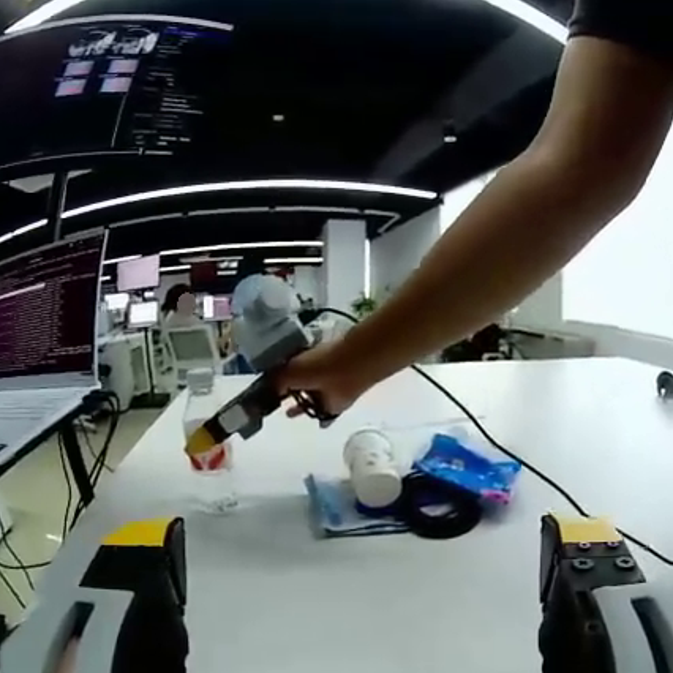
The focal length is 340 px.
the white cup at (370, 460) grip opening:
5 cm
